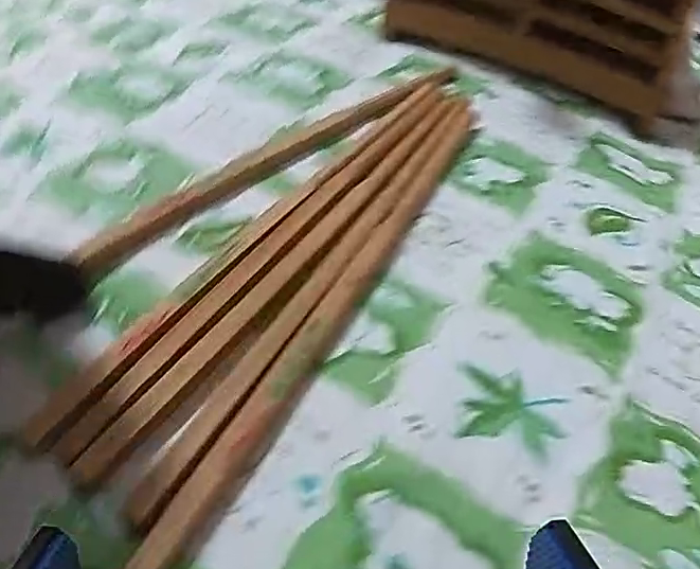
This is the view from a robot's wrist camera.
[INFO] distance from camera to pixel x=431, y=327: 0.170 meters
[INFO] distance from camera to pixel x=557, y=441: 0.147 meters
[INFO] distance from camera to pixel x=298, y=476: 0.135 meters
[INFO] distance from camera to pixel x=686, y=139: 0.275 meters
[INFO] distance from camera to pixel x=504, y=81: 0.289 meters
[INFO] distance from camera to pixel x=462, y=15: 0.290 meters
